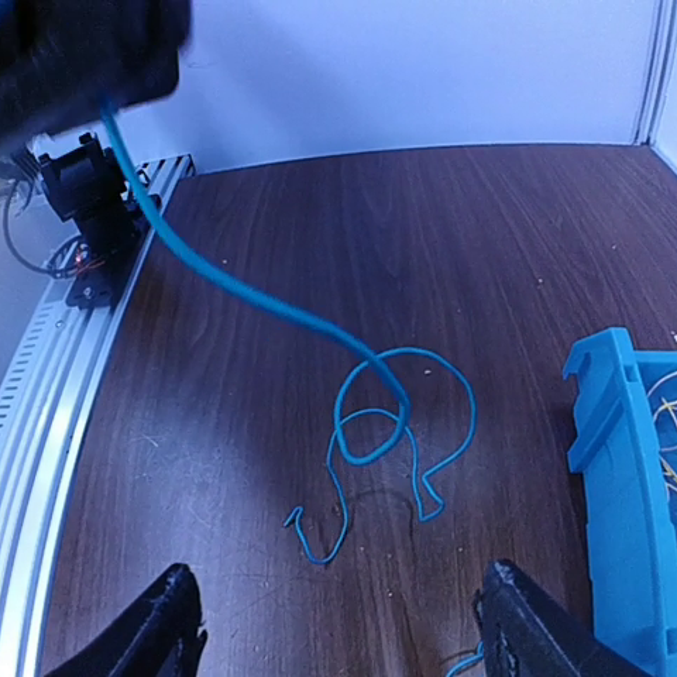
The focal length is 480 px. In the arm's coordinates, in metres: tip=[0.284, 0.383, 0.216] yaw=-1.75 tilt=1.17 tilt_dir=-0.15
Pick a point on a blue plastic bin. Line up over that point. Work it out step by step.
Blue plastic bin: pixel (643, 624)
Going straight down, the gripper lands at: (371, 659)
Offset right in the image ~ 0.132 m
Offset up in the image ~ -0.012 m, after correcting for the viewing angle (in raw pixels, the point is above the landing spot)
Image right, in the arm's axes = (cos(yaw), sin(yaw)) = (cos(-1.75), sin(-1.75)) = (-0.178, -0.984)
Image up, in the arm's axes = (-sin(yaw), cos(yaw)) = (0.984, -0.178)
Move = offset right * image right + offset up * image up = 0.132 * (-0.178, -0.984) + (-0.012) * (0.984, -0.178) = (-0.035, -0.128) m
Target = tip + move = (0.284, 0.383) + (-0.035, -0.128) = (0.249, 0.255) m
Distance to move = sqrt((-0.035)**2 + (-0.128)**2) = 0.133 m
Already lined up (within 0.02 m)? 0.133 >= 0.02, so no
